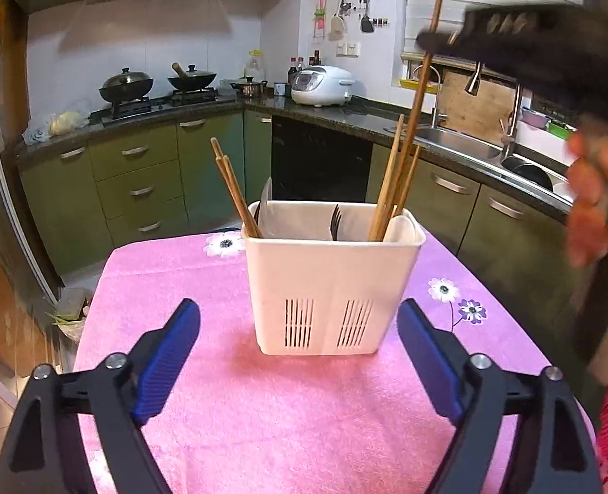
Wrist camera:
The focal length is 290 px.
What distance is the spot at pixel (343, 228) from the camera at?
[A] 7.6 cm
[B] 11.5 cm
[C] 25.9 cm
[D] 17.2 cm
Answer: C
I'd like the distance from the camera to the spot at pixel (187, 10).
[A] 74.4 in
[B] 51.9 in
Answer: B
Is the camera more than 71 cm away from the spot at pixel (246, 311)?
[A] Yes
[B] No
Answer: B
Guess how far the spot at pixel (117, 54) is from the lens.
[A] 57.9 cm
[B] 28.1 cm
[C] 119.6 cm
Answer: C
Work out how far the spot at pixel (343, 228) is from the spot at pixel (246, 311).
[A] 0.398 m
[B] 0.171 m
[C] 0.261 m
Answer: B
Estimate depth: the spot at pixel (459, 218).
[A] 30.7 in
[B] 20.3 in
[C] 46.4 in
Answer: A
